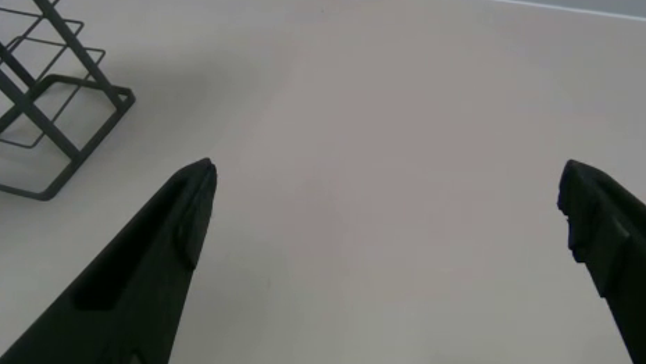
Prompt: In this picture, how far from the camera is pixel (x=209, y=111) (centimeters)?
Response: Somewhere near 48.4 centimeters.

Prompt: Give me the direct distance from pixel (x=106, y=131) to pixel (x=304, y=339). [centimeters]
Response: Estimated: 29.9 centimeters.

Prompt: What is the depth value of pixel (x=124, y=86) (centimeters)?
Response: About 52.0 centimeters.

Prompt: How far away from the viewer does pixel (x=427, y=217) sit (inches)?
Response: Close to 15.3 inches.

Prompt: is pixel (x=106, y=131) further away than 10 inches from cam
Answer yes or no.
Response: yes

